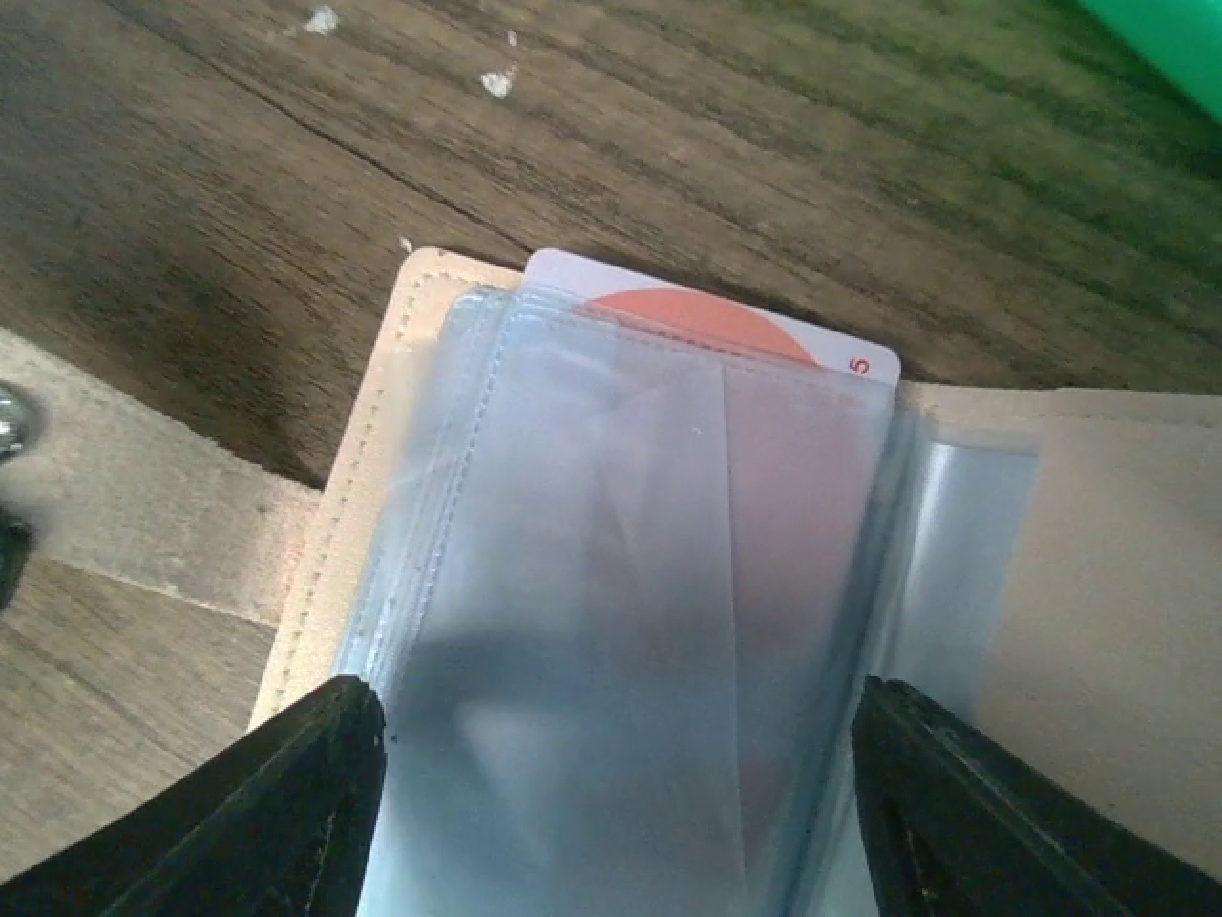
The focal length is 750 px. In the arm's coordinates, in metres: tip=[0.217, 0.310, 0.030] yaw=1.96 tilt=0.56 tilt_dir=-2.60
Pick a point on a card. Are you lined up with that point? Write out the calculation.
Card: at (613, 287)
Where the gripper would land: (622, 721)
Gap right in the picture ≈ -0.001 m
Gap up in the picture ≈ 0.059 m
Picture right, in the arm's axes = (cos(yaw), sin(yaw)) = (cos(1.96), sin(1.96)) = (-0.379, 0.925)
Picture up, in the arm's axes = (-sin(yaw), cos(yaw)) = (-0.925, -0.379)
Move = gap right · picture right + gap up · picture up = -0.001 · (-0.379, 0.925) + 0.059 · (-0.925, -0.379) = (-0.054, -0.023) m
New position = tip + move = (0.217, 0.310) + (-0.054, -0.023) = (0.163, 0.287) m
Length of the move = √((-0.054)² + (-0.023)²) = 0.059 m
Lined up (within 0.02 m)? 0.059 ≥ 0.02, so no
